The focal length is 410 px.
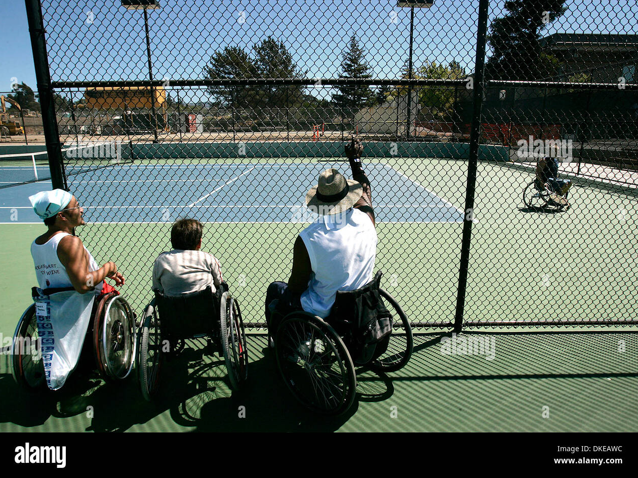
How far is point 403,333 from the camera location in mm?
3671

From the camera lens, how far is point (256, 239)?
6.76 m

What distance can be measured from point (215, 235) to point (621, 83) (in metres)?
5.75

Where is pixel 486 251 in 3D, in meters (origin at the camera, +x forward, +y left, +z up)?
(6.13, -2.53, -0.18)

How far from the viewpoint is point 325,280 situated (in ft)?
8.32

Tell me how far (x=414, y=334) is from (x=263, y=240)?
359cm

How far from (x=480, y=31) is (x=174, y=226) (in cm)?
265

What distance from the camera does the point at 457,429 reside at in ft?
8.33

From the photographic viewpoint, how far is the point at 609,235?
6760 mm

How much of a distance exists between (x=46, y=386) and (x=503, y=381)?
3.29 metres

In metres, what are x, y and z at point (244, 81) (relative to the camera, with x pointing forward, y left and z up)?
(3.17, 0.58, 1.23)

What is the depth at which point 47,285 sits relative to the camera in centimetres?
261

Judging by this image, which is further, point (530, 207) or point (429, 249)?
point (530, 207)

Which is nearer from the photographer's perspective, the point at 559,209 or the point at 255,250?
the point at 255,250

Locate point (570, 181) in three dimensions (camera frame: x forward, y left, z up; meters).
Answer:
(8.36, -5.18, 1.19)

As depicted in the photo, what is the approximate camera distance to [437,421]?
2.62 meters

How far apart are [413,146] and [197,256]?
16154 mm

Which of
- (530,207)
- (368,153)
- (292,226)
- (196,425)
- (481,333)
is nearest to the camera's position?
(196,425)

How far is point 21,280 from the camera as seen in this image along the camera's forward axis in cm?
480

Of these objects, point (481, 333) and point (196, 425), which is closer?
point (196, 425)

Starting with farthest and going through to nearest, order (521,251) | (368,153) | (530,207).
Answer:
(368,153)
(530,207)
(521,251)

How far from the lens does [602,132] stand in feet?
46.6

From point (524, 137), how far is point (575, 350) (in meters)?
14.8
